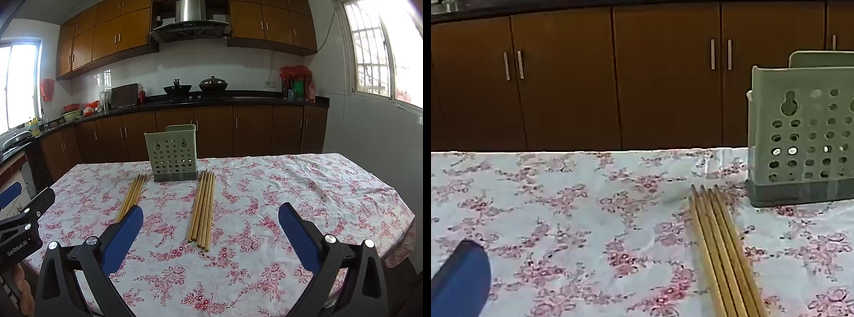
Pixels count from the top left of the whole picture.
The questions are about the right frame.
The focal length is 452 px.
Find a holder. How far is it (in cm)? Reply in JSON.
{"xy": [817, 128], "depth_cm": 40.4}
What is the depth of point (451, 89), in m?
1.58
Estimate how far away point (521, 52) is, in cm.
152.8
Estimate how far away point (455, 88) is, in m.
1.58
